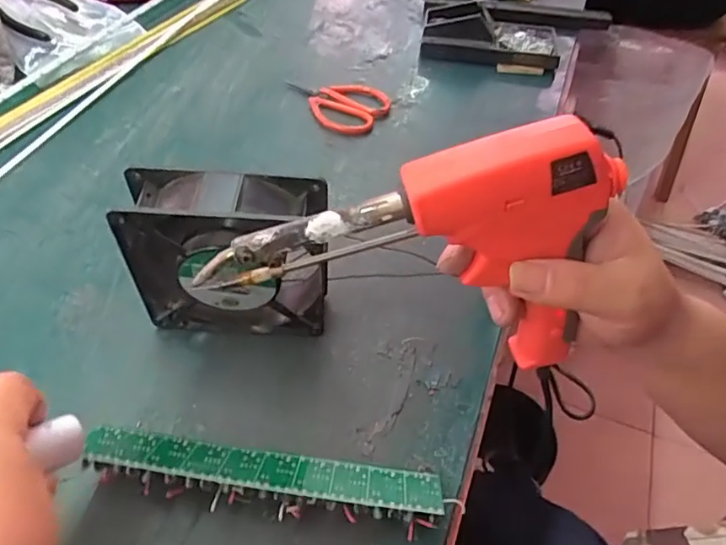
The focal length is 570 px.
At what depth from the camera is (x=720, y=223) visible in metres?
1.475

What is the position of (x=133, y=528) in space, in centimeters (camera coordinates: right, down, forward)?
(-12.7, 14.1, 31.2)

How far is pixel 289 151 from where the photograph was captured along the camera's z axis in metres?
0.533

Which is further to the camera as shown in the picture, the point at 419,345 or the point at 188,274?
the point at 419,345

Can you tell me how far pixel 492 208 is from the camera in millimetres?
244

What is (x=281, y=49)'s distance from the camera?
2.127ft

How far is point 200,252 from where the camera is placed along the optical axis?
33.5 centimetres

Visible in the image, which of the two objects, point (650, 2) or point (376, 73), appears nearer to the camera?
point (376, 73)

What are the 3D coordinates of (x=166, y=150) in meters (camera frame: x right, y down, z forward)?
(-0.185, -0.115, 0.534)

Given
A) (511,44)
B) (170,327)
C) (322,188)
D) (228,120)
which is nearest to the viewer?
(322,188)

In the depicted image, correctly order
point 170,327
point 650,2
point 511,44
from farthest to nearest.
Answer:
point 650,2, point 511,44, point 170,327

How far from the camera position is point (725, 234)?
1442 millimetres

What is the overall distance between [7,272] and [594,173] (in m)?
0.420

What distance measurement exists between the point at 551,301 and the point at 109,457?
24.3cm

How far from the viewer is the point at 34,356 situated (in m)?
0.382

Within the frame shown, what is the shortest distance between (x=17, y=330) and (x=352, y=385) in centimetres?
23.9

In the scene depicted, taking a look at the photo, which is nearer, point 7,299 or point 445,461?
point 445,461

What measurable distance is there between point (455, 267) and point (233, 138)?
332 mm

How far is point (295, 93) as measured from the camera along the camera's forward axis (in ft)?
1.940

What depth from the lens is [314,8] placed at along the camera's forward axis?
2.301 feet

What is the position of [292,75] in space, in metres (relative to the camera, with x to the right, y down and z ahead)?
(-0.077, -0.213, 0.614)

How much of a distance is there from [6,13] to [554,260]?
25.36 inches

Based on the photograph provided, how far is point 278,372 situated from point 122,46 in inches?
18.10
